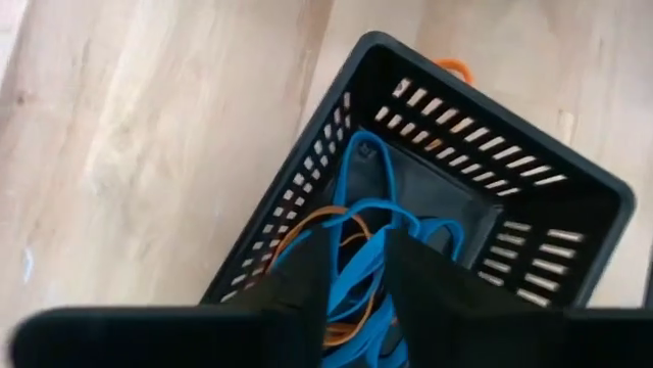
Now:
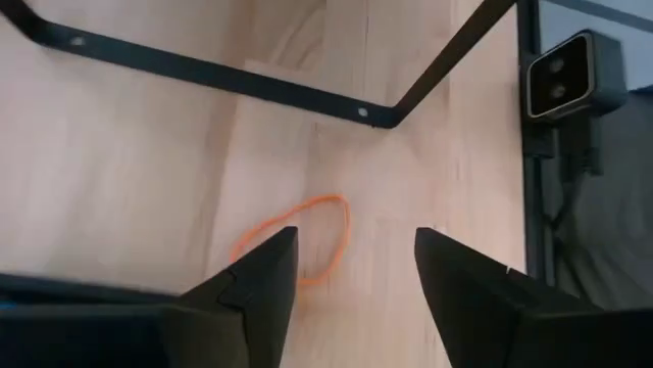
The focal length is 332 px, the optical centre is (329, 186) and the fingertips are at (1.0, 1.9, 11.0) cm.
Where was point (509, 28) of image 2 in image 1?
out of view
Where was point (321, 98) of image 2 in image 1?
out of view
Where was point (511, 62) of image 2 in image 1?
out of view
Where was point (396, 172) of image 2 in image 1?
[524, 43]
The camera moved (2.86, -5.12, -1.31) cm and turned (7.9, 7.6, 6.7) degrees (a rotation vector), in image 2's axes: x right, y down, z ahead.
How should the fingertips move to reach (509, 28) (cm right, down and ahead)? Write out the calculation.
Match in image 1: out of view, so can't triangulate
Depth ≈ 24.7 cm
Right of the camera ≈ 13.6 cm
Down from the camera ≈ -12.0 cm
Offset = (right, down, depth) - fingertips = (13.6, -12.0, 24.7) - (1.0, 1.9, 11.0) = (12.6, -13.9, 13.7) cm
Would closing now pinch that exact spot? no
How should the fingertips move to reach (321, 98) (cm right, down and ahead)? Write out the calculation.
Match in image 1: out of view, so can't triangulate
Depth ≈ 20.7 cm
Right of the camera = (x - centre x) * depth / focal length = (321 - 329) * 20.7 / 332 = -0.5 cm
Down from the camera = (y - centre y) * depth / focal length = (98 - 186) * 20.7 / 332 = -5.5 cm
Offset = (right, down, depth) - fingertips = (-0.5, -5.5, 20.7) - (1.0, 1.9, 11.0) = (-1.5, -7.4, 9.7) cm
Would closing now pinch that exact spot? no
